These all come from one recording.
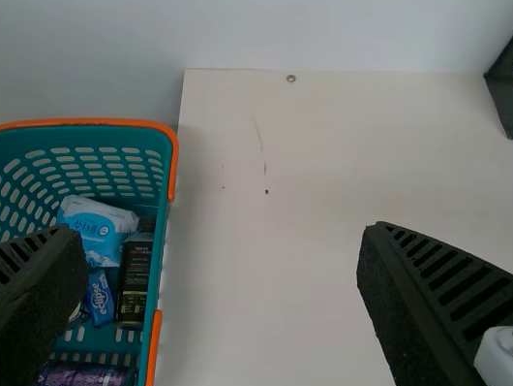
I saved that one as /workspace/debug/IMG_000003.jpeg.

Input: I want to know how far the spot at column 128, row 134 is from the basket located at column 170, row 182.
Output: Measured point to point, the spot at column 128, row 134 and the basket located at column 170, row 182 are 5 in apart.
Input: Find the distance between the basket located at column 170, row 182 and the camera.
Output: The scene depth at the basket located at column 170, row 182 is 17 in.
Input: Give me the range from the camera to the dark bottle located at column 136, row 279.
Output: Seen from the camera, the dark bottle located at column 136, row 279 lies at a depth of 20 in.
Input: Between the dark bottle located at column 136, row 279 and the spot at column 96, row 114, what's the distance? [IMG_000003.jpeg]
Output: Measured in 3D, the distance from the dark bottle located at column 136, row 279 to the spot at column 96, row 114 is 14 in.
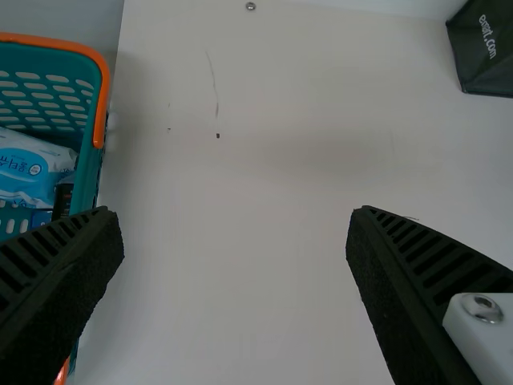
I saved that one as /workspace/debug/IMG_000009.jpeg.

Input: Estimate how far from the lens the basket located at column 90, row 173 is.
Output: Looking through the camera, the basket located at column 90, row 173 is about 12 in away.
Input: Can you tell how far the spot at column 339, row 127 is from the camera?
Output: The camera sees the spot at column 339, row 127 at a depth of 16 in.
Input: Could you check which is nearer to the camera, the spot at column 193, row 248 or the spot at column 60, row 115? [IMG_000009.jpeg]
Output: From the camera's viewpoint, the closer of the spot at column 193, row 248 and the spot at column 60, row 115 is the spot at column 193, row 248.
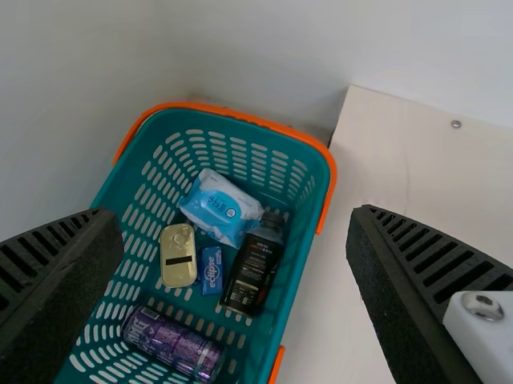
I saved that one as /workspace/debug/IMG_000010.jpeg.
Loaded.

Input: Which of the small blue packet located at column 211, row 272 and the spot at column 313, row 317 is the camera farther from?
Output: When the small blue packet located at column 211, row 272 and the spot at column 313, row 317 are compared by camera distance, the farther is the small blue packet located at column 211, row 272.
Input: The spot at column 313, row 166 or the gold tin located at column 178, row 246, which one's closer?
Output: Looking at the gold tin located at column 178, row 246 and the spot at column 313, row 166, what sits nearer the lens is the spot at column 313, row 166.
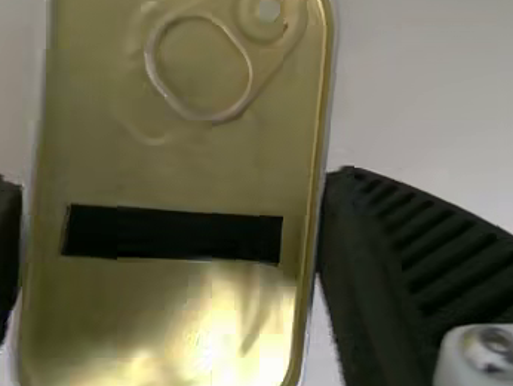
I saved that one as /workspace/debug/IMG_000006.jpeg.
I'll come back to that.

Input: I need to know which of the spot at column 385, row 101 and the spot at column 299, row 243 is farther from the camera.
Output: Of the spot at column 385, row 101 and the spot at column 299, row 243, the one sitting further away is the spot at column 385, row 101.
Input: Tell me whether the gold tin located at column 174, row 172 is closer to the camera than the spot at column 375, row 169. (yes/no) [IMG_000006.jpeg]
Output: yes
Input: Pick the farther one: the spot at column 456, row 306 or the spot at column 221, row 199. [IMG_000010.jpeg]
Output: In terms of distance to the camera, between the spot at column 456, row 306 and the spot at column 221, row 199 the larger belongs to the spot at column 221, row 199.
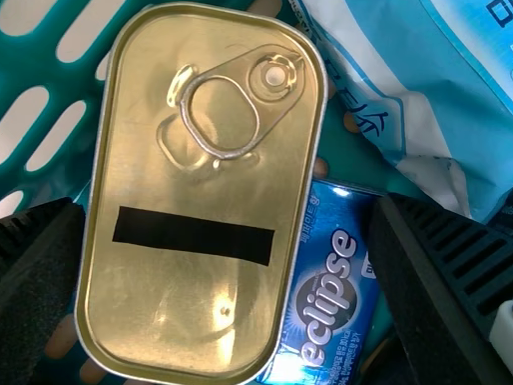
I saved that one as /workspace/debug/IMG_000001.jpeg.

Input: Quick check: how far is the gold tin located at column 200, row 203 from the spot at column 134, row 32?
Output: The 3D distance between the gold tin located at column 200, row 203 and the spot at column 134, row 32 comes to 2 in.
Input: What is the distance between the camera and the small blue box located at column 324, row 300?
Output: From where the picture was taken, the small blue box located at column 324, row 300 is about 5 in away.
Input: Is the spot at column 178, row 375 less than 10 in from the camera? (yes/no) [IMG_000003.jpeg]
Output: no
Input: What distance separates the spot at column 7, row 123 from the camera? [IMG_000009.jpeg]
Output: From the lens, the spot at column 7, row 123 is about 18 in away.
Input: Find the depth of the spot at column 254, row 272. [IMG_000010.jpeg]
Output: The spot at column 254, row 272 sits 18 in from the camera.
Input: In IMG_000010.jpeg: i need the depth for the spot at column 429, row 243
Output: From the lens, the spot at column 429, row 243 is about 3 in away.
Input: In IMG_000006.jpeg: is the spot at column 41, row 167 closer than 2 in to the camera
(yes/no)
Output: no
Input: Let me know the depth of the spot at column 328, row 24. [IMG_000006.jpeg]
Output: The range from the camera to the spot at column 328, row 24 is 5 in.
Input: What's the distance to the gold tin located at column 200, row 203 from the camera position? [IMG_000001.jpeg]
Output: Along the camera's viewing axis, the gold tin located at column 200, row 203 is 4 in out.
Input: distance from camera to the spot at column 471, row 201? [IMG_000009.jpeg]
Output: From the lens, the spot at column 471, row 201 is about 16 in away.
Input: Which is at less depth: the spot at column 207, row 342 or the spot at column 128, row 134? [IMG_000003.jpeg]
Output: Between the spot at column 207, row 342 and the spot at column 128, row 134, the lens is nearest to the spot at column 207, row 342.
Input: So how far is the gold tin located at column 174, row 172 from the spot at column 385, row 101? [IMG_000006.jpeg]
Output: A straight line from the gold tin located at column 174, row 172 to the spot at column 385, row 101 would be 3 in long.
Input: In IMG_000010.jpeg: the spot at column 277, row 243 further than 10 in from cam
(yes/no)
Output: yes
